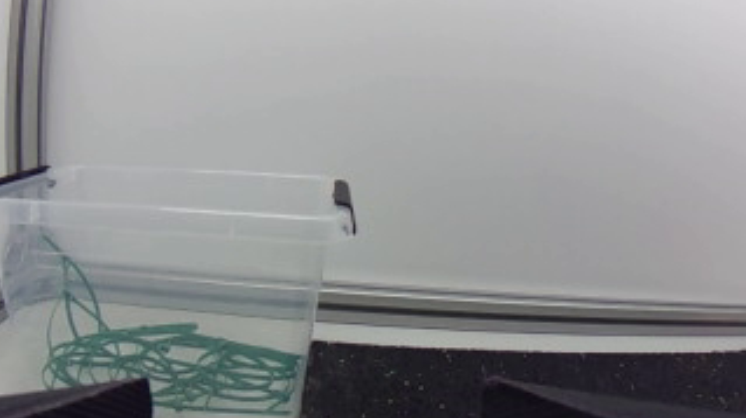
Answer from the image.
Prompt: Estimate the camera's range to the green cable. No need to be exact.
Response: The depth is 36 cm.

